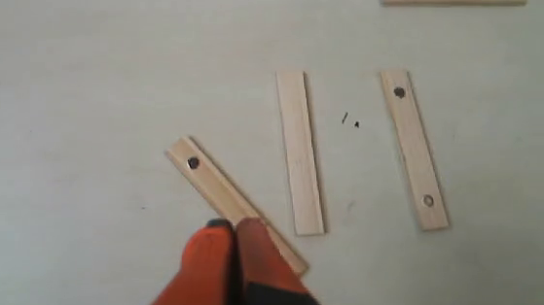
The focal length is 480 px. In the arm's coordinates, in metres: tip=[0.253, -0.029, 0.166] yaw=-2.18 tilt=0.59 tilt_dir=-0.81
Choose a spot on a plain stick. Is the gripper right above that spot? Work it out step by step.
Plain stick: at (300, 152)
Spot straight below the gripper: (193, 240)
Gap right in the image ≈ 0.067 m
Gap up in the image ≈ 0.056 m
Image right, in the arm's axes = (cos(yaw), sin(yaw)) = (cos(-2.18), sin(-2.18)) = (-0.572, -0.820)
Image up, in the arm's axes = (-sin(yaw), cos(yaw)) = (0.820, -0.572)
Move = gap right * image right + gap up * image up = 0.067 * (-0.572, -0.820) + 0.056 * (0.820, -0.572) = (0.008, -0.087) m
Goal = tip + move = (0.253, -0.029) + (0.008, -0.087) = (0.261, -0.116) m
Distance to move = sqrt(0.008^2 + (-0.087)^2) = 0.087 m
Lined up (within 0.02 m)? 0.087 >= 0.02, so no
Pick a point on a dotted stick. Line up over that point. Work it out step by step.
Dotted stick: at (415, 149)
Spot straight below the gripper: (193, 240)
Gap right in the image ≈ 0.144 m
Gap up in the image ≈ 0.060 m
Image right, in the arm's axes = (cos(yaw), sin(yaw)) = (cos(-2.18), sin(-2.18)) = (-0.572, -0.820)
Image up, in the arm's axes = (-sin(yaw), cos(yaw)) = (0.820, -0.572)
Move = gap right * image right + gap up * image up = 0.144 * (-0.572, -0.820) + 0.060 * (0.820, -0.572) = (-0.033, -0.152) m
Goal = tip + move = (0.253, -0.029) + (-0.033, -0.152) = (0.220, -0.181) m
Distance to move = sqrt((-0.033)^2 + (-0.152)^2) = 0.156 m
Lined up before the move (within 0.02 m)? 0.156 >= 0.02, so no
